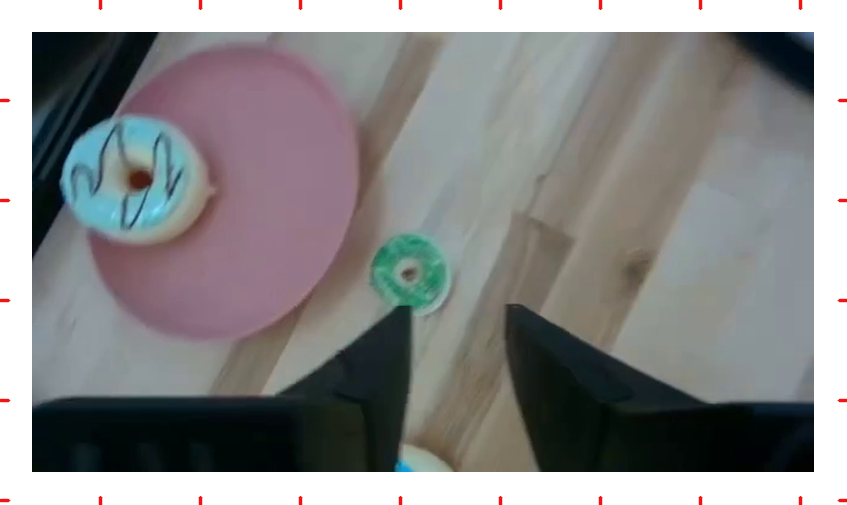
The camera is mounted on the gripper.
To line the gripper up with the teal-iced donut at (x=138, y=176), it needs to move 7.8 inches to the left.
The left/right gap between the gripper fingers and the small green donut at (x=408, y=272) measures 0.8 inches to the left.
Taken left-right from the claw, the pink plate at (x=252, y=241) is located 5.0 inches to the left.
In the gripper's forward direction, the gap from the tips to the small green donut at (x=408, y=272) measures 4.7 inches.
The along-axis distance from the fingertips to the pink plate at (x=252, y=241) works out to 6.2 inches.
